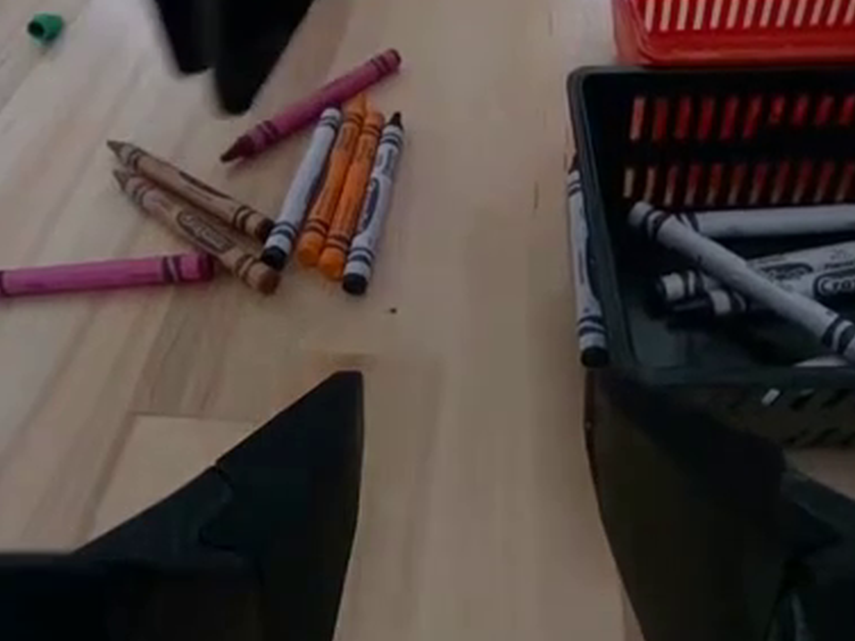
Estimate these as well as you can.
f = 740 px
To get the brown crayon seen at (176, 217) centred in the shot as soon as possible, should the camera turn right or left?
left
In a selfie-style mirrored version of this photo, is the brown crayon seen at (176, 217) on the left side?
no
